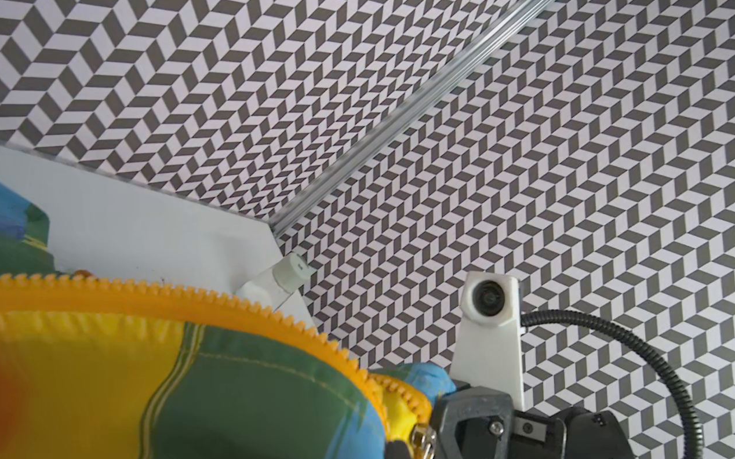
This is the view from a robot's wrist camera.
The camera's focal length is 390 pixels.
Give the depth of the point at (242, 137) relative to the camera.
65.9 cm
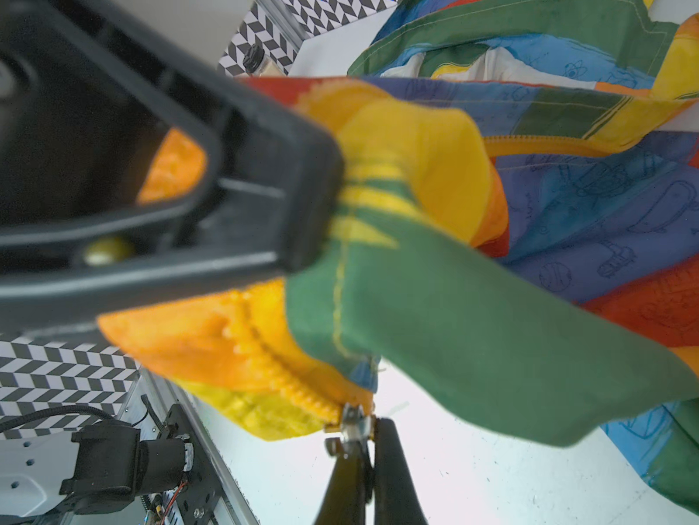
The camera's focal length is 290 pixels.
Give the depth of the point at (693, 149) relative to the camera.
19.7 cm
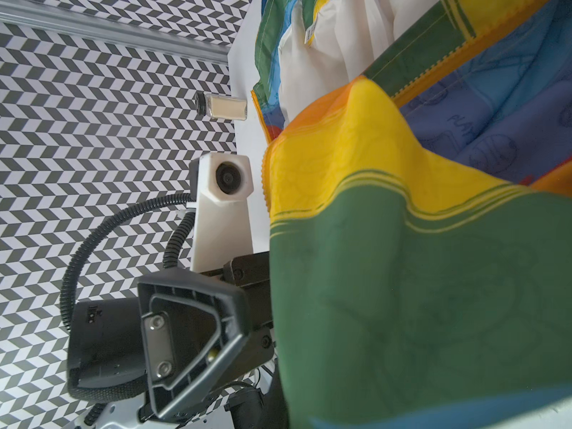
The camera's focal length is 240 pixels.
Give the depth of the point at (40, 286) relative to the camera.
56.6 cm
